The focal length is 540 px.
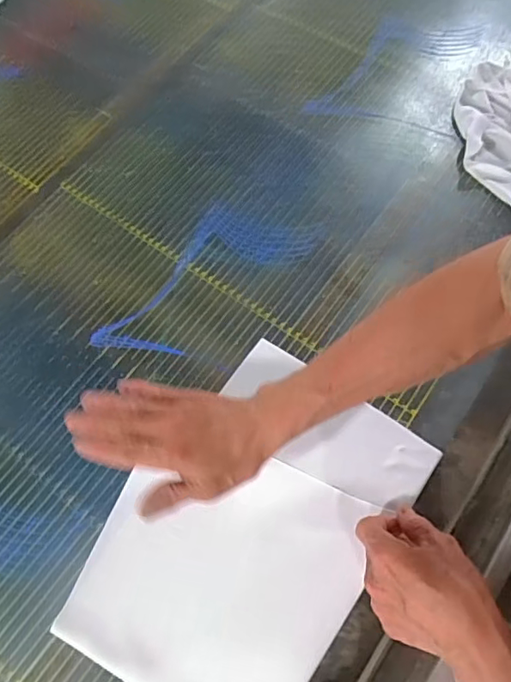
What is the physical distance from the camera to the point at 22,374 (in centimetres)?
57.1

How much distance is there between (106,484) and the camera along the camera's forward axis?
520 millimetres

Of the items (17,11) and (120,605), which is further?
(17,11)

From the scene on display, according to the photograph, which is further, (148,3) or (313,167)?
(148,3)

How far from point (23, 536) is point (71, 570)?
5.9 centimetres

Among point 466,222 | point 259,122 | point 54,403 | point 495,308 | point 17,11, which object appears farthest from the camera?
point 17,11

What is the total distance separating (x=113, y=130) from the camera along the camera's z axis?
691mm

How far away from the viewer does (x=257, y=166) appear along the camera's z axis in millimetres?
667

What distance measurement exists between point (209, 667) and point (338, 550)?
145 mm

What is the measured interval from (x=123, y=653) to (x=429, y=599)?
259 mm

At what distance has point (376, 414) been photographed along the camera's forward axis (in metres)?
0.532

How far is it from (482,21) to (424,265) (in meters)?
0.420

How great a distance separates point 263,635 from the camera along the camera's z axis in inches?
18.63

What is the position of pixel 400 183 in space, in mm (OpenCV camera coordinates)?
(177, -194, 645)

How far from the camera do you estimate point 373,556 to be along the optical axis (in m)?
0.427

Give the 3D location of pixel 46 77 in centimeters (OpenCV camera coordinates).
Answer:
(-29.2, -37.1, 73.8)

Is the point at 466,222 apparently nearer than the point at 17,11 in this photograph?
Yes

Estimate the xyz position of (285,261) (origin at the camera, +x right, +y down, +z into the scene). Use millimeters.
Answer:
(35, -92, 607)

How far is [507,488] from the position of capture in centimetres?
49.5

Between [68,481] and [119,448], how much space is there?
0.372 feet

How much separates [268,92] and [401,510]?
0.553 meters

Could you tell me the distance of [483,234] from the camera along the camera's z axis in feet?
1.980

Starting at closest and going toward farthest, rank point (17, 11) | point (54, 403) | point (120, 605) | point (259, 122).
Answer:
1. point (120, 605)
2. point (54, 403)
3. point (259, 122)
4. point (17, 11)
